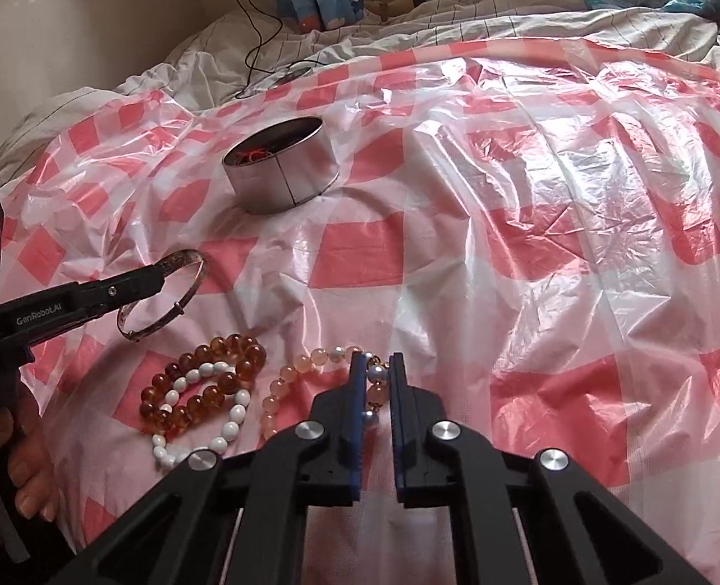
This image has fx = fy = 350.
Q1. Which lies at a shorter distance from the camera: pixel (624, 302) or the red-and-white checked plastic sheet located at (545, 241)?
A1. Pixel (624, 302)

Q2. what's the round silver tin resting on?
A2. The tin is sitting on the plastic sheet spread over the bed.

Q3. Pixel (359, 260) is how far from the camera? Roughly is fine.
A3. 8 inches

Q4. For this image, determine the depth of pixel (522, 461). Roughly is fine.
A4. 3 inches

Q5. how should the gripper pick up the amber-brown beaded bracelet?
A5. Pinch it gently by a few beads and lift slowly so it doesn't snag on the bracelet it's tangled with.

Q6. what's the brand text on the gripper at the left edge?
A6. GenRobot.AI

